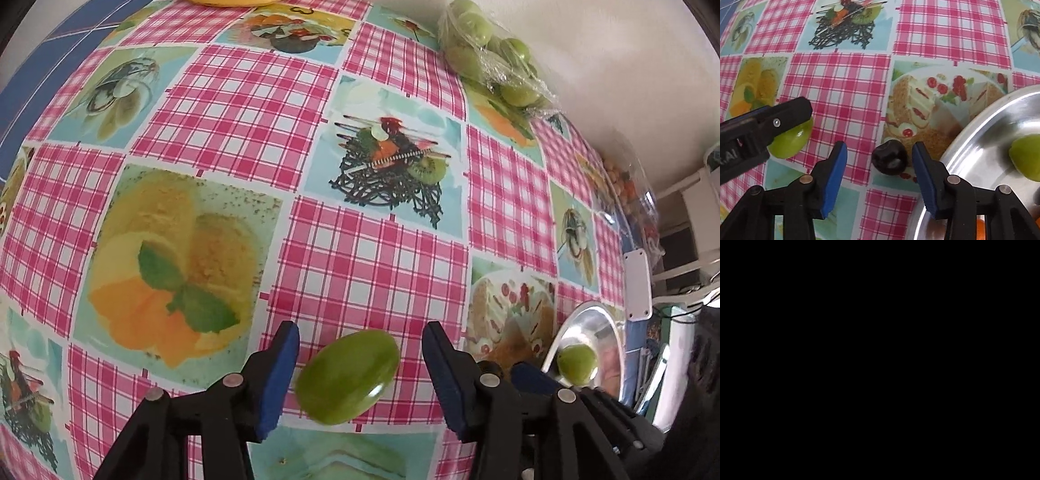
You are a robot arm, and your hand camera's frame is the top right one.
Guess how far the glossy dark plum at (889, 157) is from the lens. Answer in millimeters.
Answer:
About 127 millimeters.
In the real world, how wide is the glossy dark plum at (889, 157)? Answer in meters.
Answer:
Approximately 0.03 meters.
